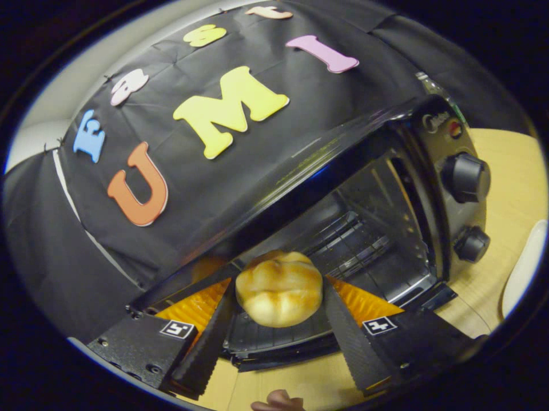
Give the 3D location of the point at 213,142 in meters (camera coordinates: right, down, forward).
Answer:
(-0.200, -0.237, 0.553)

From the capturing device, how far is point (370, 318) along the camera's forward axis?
0.238ft

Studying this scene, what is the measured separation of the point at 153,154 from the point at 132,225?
0.358 meters

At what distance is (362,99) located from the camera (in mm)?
488

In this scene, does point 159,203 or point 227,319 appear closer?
point 227,319

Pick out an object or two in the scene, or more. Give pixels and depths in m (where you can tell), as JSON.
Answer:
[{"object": "white plate", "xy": [524, 269]}, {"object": "black electric oven", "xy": [438, 142]}, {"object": "golden round bun", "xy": [278, 290], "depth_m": 0.116}, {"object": "wire rack", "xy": [358, 245]}]

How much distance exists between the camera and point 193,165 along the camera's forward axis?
0.571 metres

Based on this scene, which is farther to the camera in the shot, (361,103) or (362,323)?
(361,103)

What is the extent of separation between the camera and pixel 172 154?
56.4 centimetres

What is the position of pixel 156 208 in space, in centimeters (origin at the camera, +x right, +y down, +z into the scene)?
(-44.9, 1.1, 60.4)

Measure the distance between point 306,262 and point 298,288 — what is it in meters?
0.028

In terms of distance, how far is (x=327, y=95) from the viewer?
49.5 cm

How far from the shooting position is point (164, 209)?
60.5 cm

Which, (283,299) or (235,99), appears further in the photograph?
(235,99)

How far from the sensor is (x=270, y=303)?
108 mm

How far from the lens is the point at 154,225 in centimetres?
62.0

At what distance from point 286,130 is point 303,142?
71 millimetres
